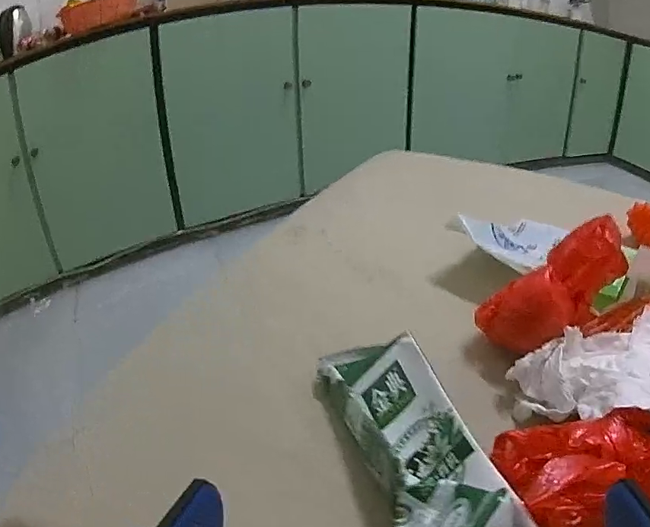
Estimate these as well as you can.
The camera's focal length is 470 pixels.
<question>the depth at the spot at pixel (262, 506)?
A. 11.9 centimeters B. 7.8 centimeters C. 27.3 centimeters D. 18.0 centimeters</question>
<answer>D.</answer>
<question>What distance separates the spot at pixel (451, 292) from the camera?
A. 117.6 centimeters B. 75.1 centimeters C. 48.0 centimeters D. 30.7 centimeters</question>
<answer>D.</answer>
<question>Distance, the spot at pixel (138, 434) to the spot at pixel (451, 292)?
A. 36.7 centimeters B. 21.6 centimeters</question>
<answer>B.</answer>
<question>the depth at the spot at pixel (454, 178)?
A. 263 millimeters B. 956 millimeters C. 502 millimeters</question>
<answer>C.</answer>
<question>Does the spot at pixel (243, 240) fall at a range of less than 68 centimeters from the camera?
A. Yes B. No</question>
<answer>B.</answer>
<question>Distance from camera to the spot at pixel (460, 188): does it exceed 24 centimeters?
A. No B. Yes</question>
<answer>B.</answer>
